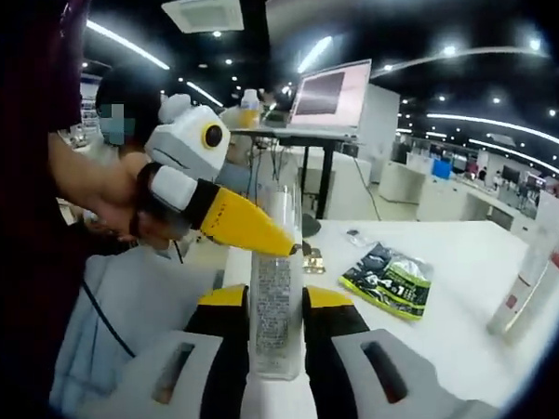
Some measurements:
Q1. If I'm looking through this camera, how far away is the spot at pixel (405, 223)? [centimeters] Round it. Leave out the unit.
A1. 43

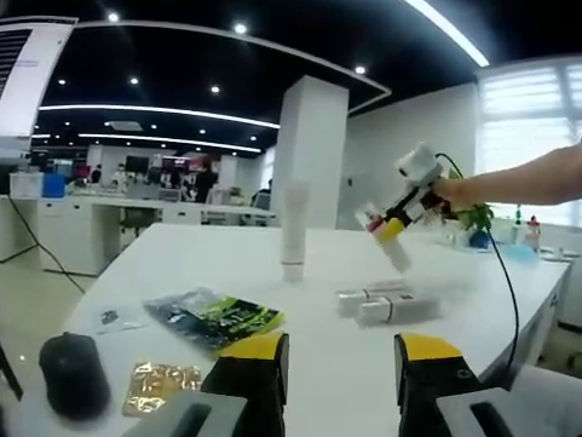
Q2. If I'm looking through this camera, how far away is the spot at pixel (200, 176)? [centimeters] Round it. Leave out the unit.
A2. 424

